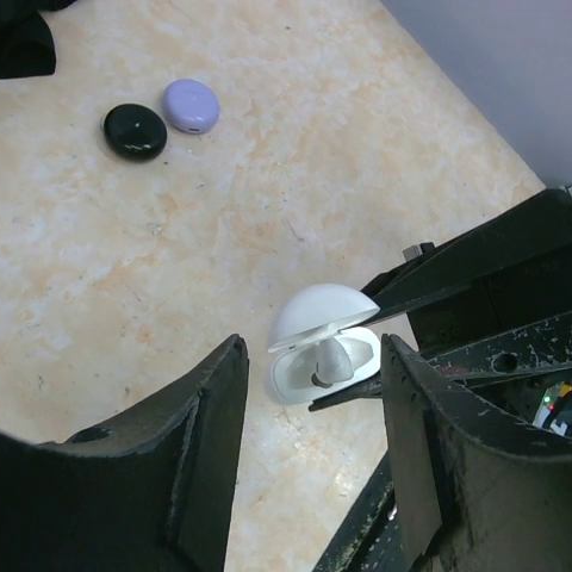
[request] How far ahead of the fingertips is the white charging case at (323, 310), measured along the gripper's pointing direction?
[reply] Close to 19 mm.
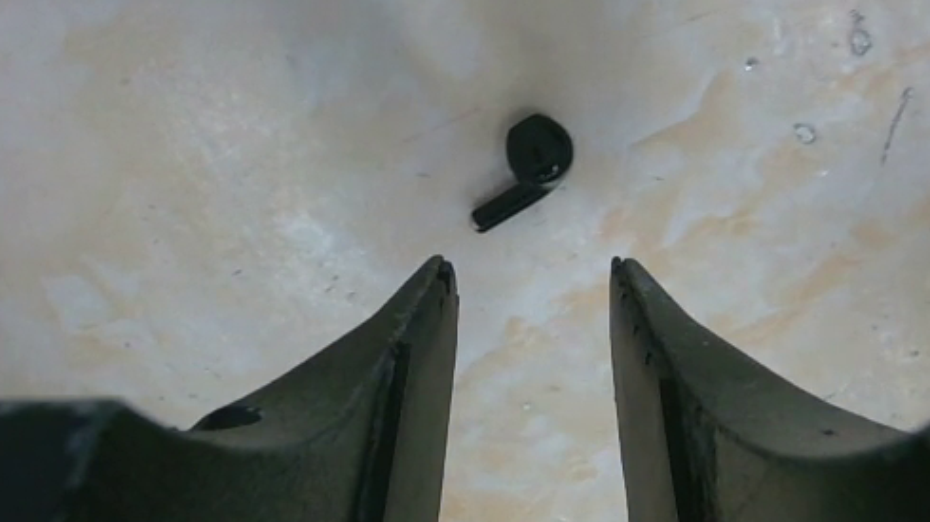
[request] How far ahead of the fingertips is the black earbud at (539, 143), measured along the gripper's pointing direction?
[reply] Close to 36 mm.
